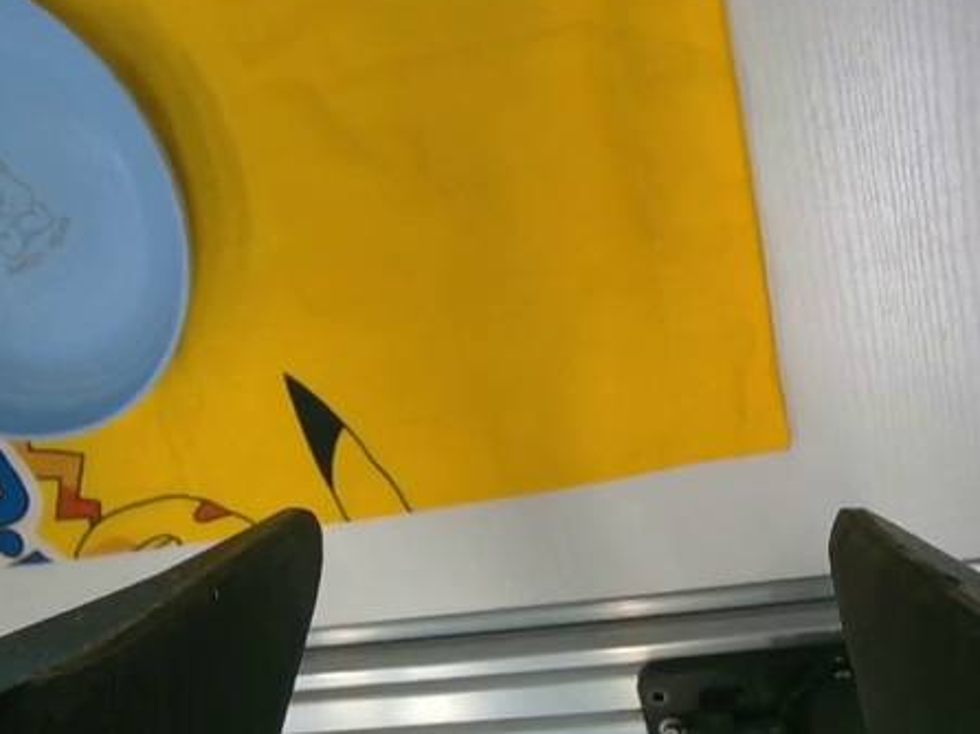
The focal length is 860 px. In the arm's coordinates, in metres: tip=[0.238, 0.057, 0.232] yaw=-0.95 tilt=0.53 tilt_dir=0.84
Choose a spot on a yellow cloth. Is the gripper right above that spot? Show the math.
Yellow cloth: pixel (433, 91)
Spot straight below the gripper: (644, 263)
Offset right in the image ≈ -0.084 m
Offset up in the image ≈ 0.066 m
Image right, in the arm's axes = (cos(yaw), sin(yaw)) = (cos(-0.95), sin(-0.95)) = (0.582, -0.813)
Image up, in the arm's axes = (-sin(yaw), cos(yaw)) = (0.813, 0.582)
Move = offset right * image right + offset up * image up = -0.084 * (0.582, -0.813) + 0.066 * (0.813, 0.582) = (0.005, 0.107) m
Goal = tip + move = (0.238, 0.057) + (0.005, 0.107) = (0.243, 0.164) m
Distance to move = sqrt(0.005^2 + 0.107^2) = 0.107 m
Lined up (within 0.02 m)? 0.107 >= 0.02, so no
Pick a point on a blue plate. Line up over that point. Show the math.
Blue plate: pixel (38, 229)
Spot straight below the gripper: (644, 263)
Offset right in the image ≈ -0.266 m
Offset up in the image ≈ 0.007 m
Image right, in the arm's axes = (cos(yaw), sin(yaw)) = (cos(-0.95), sin(-0.95)) = (0.582, -0.813)
Image up, in the arm's axes = (-sin(yaw), cos(yaw)) = (0.813, 0.582)
Move = offset right * image right + offset up * image up = -0.266 * (0.582, -0.813) + 0.007 * (0.813, 0.582) = (-0.149, 0.220) m
Goal = tip + move = (0.238, 0.057) + (-0.149, 0.220) = (0.089, 0.277) m
Distance to move = sqrt((-0.149)^2 + 0.220^2) = 0.266 m
Lined up to begin with (within 0.02 m)? 0.266 >= 0.02, so no
